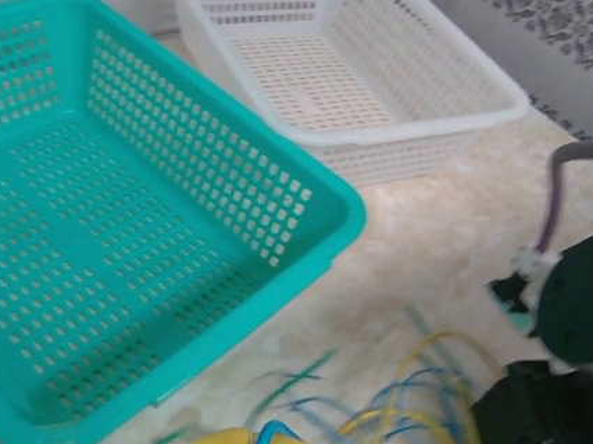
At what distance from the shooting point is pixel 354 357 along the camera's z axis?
415 mm

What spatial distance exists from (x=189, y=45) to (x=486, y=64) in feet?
0.984

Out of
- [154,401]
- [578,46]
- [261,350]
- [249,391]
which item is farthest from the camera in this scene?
[578,46]

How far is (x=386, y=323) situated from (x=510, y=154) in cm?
30.3

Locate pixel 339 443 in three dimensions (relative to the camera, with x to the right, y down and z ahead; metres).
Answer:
(0.029, 0.151, 0.365)

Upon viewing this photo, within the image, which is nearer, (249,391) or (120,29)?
(249,391)

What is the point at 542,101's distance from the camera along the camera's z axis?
799mm

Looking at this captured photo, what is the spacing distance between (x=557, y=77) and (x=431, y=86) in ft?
0.913

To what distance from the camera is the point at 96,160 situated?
1.596 ft

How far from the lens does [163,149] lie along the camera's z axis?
47.2 cm

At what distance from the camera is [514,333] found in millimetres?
466

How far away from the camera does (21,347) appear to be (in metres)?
0.353

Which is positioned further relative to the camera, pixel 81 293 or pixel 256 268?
pixel 256 268

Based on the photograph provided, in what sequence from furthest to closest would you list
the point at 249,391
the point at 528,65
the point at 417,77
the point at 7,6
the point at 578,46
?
the point at 528,65, the point at 578,46, the point at 417,77, the point at 7,6, the point at 249,391

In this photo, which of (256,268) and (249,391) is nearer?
(249,391)

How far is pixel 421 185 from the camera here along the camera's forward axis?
571 millimetres

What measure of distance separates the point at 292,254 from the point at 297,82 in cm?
28.3

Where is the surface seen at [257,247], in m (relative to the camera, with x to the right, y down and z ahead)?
(-0.032, 0.021, 0.439)

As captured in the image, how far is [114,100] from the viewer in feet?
1.607

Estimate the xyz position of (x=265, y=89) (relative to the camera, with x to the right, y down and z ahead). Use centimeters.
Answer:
(-3.5, -14.5, 61.1)

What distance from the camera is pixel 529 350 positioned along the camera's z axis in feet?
1.502

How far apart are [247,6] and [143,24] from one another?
0.129 m

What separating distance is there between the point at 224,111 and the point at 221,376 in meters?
0.196
